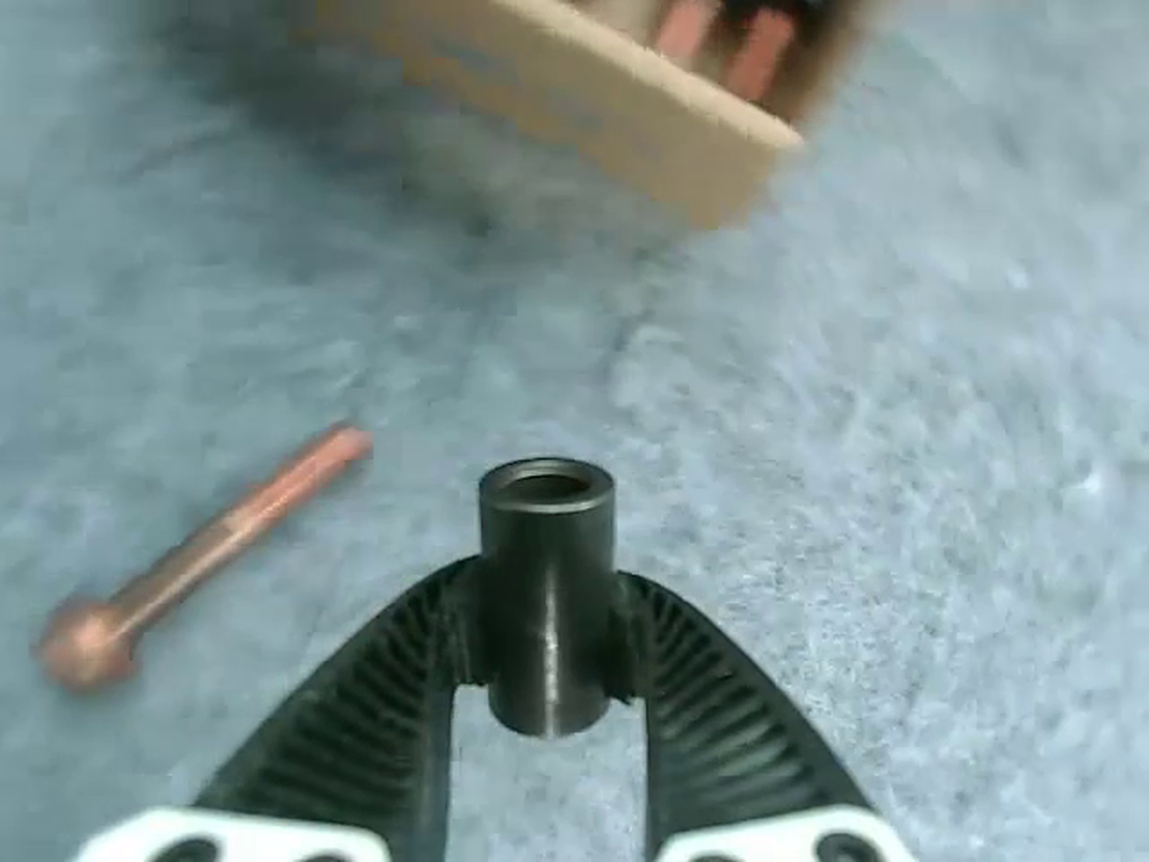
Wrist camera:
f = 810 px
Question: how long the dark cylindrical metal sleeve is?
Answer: 3.9 cm

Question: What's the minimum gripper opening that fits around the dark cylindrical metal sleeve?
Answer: 1.8 cm

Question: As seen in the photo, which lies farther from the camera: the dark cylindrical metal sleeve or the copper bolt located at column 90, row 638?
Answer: the copper bolt

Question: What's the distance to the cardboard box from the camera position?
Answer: 14.6 cm

